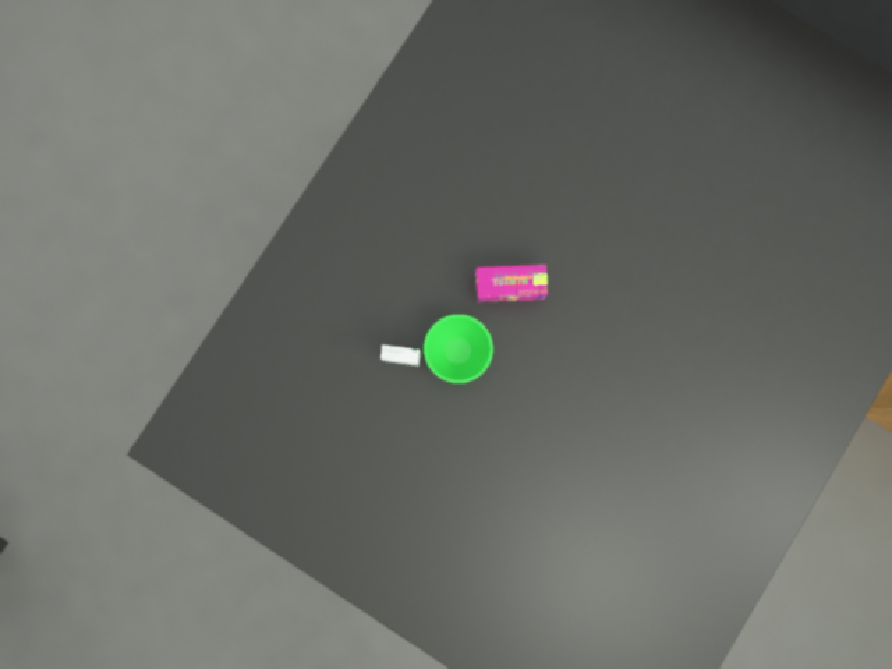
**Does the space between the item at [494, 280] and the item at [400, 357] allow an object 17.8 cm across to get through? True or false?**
false

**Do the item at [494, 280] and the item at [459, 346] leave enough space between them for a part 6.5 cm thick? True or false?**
false

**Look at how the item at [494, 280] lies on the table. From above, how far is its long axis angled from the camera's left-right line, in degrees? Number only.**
2

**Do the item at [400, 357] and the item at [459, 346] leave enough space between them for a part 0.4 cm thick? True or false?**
true

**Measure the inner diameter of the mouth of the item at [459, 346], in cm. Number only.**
10.0

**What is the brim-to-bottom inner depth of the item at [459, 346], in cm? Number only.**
4.1

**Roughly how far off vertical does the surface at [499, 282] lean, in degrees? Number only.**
90

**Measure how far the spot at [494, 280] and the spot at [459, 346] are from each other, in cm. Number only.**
12.3

